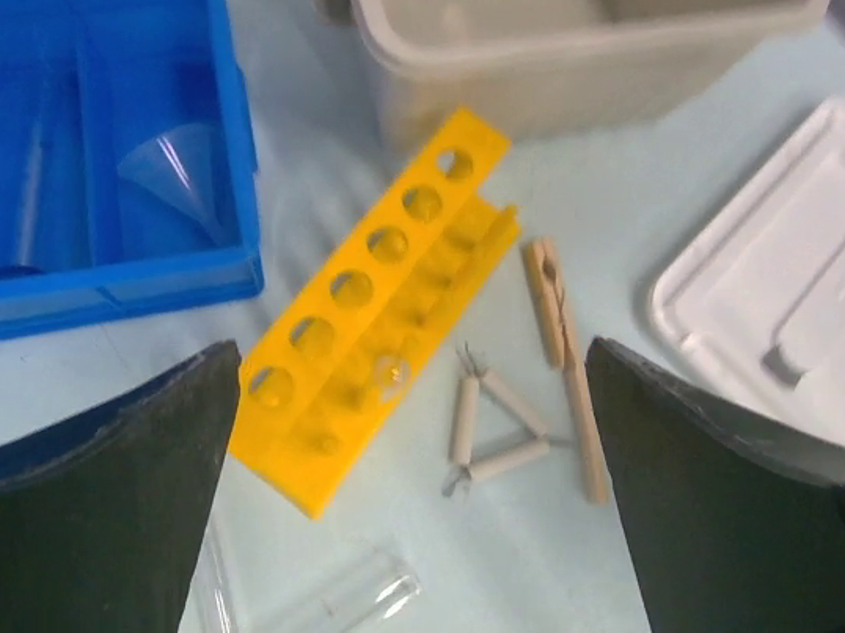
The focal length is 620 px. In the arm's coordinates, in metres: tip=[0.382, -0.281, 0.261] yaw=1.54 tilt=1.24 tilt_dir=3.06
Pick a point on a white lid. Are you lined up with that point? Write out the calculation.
White lid: pixel (786, 303)
Spot straight below the gripper: (353, 427)
Offset right in the picture: about 0.318 m
Offset up in the picture: about 0.092 m
Picture right, in the arm's axes = (cos(yaw), sin(yaw)) = (cos(1.54), sin(1.54)) = (0.031, 1.000)
Picture up, in the arm's axes = (-sin(yaw), cos(yaw)) = (-1.000, 0.031)
Move = offset right * picture right + offset up * picture up = 0.318 * (0.031, 1.000) + 0.092 * (-1.000, 0.031) = (-0.082, 0.321) m
New position = tip + move = (0.382, -0.281) + (-0.082, 0.321) = (0.300, 0.040) m
Distance to move = sqrt((-0.082)^2 + 0.321^2) = 0.331 m
Lined up (within 0.02 m)? 0.331 >= 0.02, so no
